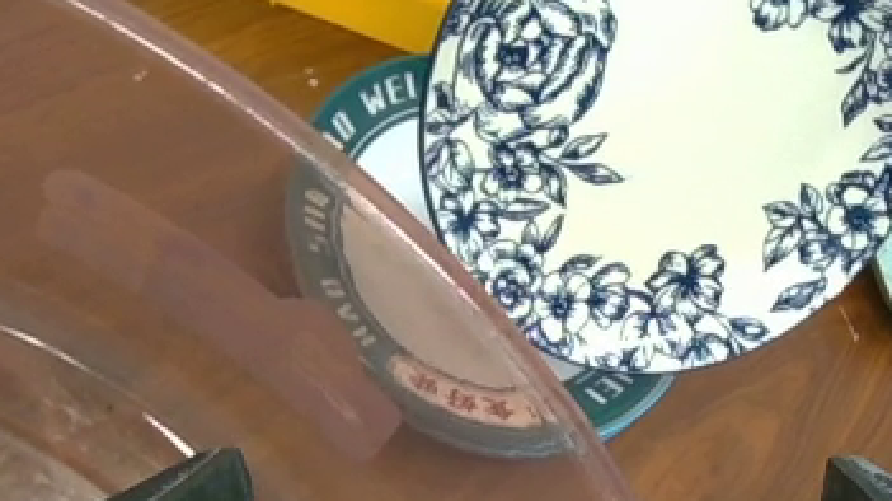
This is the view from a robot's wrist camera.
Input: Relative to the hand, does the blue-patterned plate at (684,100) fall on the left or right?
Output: Right
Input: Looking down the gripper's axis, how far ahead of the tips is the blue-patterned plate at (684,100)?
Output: 24.3 cm
